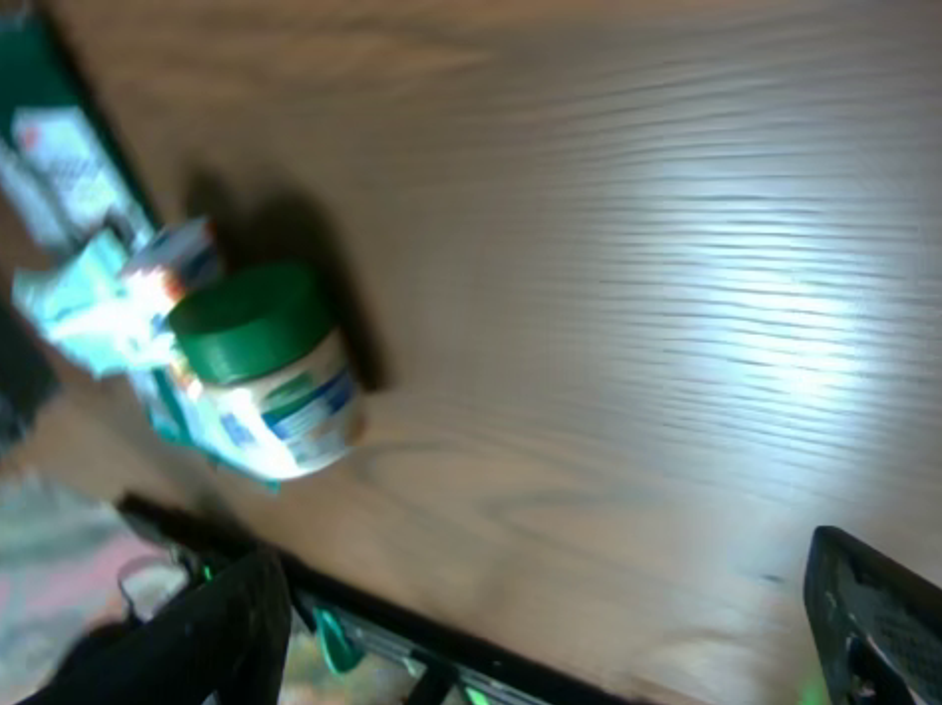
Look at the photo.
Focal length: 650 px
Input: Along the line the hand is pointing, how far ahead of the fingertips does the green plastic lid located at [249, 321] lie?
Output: Still 16.9 cm.
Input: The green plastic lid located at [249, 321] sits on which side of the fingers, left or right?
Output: Left for the green plastic lid located at [249, 321].
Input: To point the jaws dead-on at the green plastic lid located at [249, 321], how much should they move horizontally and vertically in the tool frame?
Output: Shift 11.4 cm to the left and 2.4 cm down.
